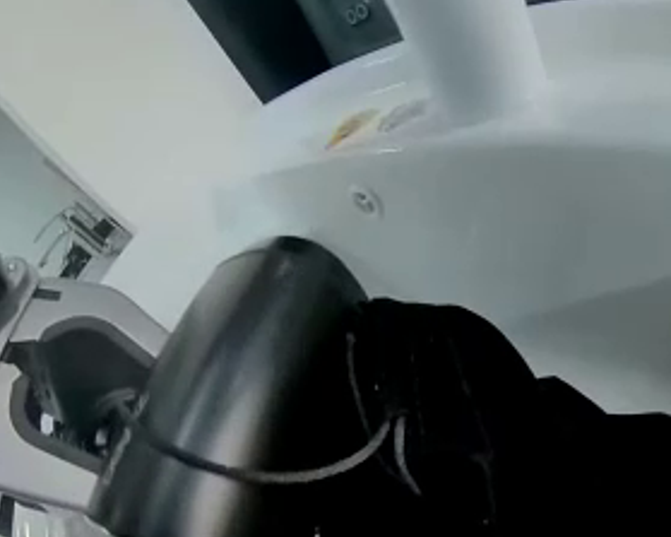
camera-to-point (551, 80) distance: 15.3cm
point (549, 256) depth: 15.5cm
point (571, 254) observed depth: 14.4cm
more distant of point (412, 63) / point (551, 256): Point (412, 63)
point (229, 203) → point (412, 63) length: 25.5cm
